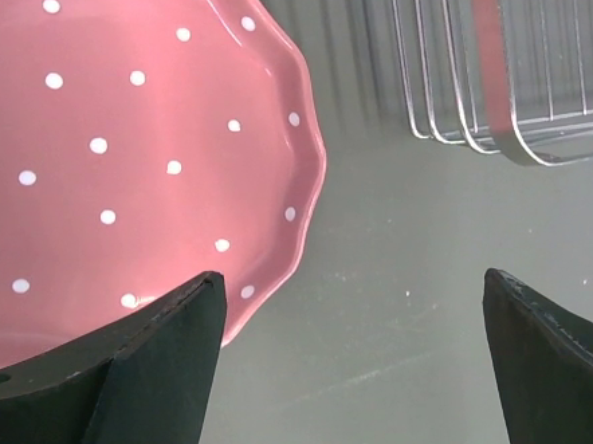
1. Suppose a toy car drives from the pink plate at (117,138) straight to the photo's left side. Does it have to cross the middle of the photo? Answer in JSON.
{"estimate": "no"}
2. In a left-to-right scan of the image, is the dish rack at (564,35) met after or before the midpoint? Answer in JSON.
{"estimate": "after"}
